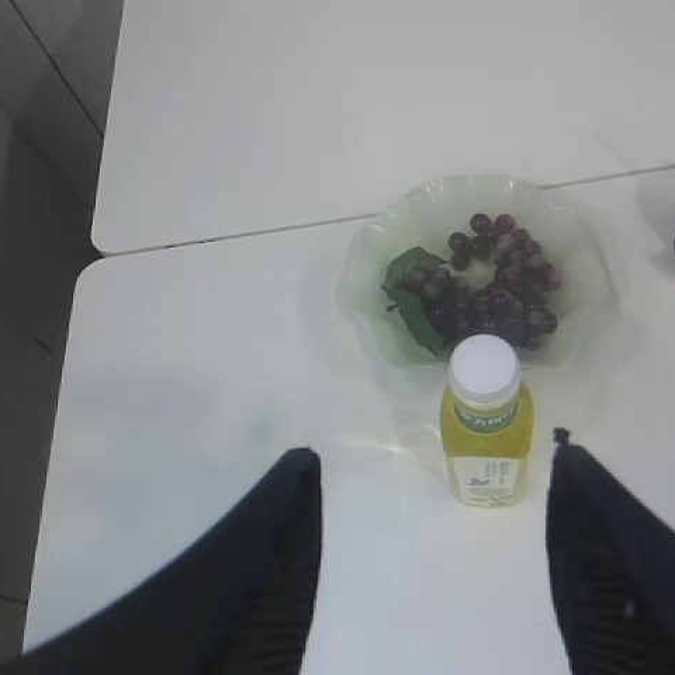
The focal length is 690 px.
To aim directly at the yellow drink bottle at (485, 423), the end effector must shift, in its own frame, down.
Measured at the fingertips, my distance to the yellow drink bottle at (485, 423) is 299 mm.
